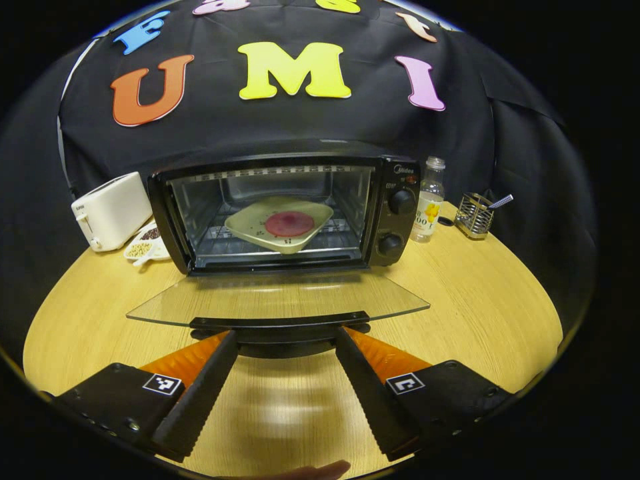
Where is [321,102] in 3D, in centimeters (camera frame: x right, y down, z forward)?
(2.3, -45.3, 50.0)

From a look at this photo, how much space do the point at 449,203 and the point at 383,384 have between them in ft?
2.242

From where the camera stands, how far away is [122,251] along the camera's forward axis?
0.325 meters

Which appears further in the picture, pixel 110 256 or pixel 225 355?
pixel 110 256

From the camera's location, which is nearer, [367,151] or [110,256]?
[367,151]

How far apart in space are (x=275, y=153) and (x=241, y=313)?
0.736 feet

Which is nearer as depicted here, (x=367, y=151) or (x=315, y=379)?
(x=315, y=379)

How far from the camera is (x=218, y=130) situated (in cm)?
47.3

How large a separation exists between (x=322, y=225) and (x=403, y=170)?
0.491 feet

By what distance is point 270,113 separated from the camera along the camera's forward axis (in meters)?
0.487

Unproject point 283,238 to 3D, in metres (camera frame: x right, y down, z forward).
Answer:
(-0.050, -0.003, 0.287)

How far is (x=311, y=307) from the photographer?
0.860 ft

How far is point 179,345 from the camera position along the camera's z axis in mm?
187

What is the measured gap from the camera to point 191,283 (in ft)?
0.924

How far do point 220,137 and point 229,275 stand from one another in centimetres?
46.1

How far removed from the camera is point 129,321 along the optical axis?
194 mm

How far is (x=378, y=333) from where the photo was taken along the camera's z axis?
0.743ft

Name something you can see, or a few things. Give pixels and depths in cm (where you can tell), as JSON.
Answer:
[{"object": "electric oven", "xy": [291, 213], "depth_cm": 34.7}, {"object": "clear bottle", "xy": [429, 200]}, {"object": "wire holder", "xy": [475, 214]}, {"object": "white toaster", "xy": [111, 210], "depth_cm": 28.9}, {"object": "pale wood-grain worktop", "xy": [478, 300]}]
